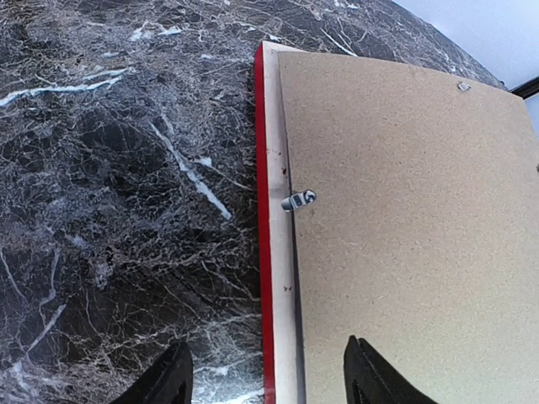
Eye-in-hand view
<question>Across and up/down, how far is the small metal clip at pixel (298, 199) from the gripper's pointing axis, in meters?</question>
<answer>right 0.017; up 0.023</answer>
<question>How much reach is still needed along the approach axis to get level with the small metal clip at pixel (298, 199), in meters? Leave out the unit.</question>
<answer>0.085</answer>
